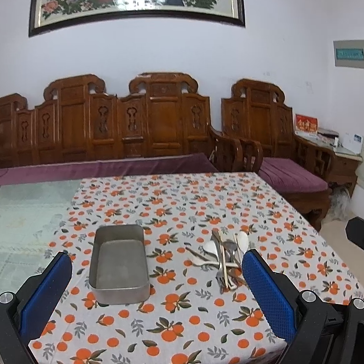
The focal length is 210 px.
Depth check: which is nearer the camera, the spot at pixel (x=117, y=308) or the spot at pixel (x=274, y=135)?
The spot at pixel (x=117, y=308)
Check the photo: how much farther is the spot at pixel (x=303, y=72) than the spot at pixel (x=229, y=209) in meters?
0.880 m
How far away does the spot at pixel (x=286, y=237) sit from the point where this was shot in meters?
0.577 m
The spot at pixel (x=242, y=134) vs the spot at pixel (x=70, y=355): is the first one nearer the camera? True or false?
False
